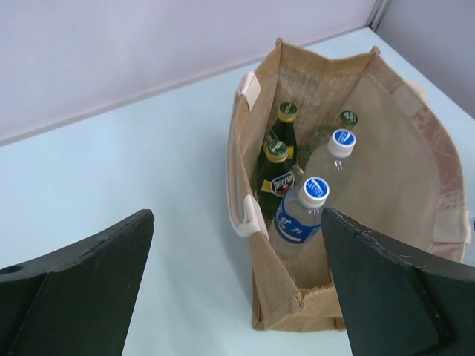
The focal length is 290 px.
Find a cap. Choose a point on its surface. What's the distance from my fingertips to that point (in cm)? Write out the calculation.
Where the fingertips would meet: pixel (236, 214), depth ≈ 14.9 cm
Cap: pixel (342, 142), depth ≈ 36.0 cm
Ahead = object depth - fingertip depth = 36.0 - 14.9 = 21.1 cm
Right of the fingertips ≈ 13.0 cm
Down from the fingertips ≈ -6.5 cm
Total distance = sqrt(ahead^2 + right^2 + down^2) = sqrt(21.1^2 + 13.0^2 + (-6.5)^2) = 25.6 cm
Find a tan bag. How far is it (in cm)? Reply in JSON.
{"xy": [406, 192], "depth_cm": 37.5}
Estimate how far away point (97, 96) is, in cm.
61.9
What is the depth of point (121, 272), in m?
0.11
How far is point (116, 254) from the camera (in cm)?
10.7
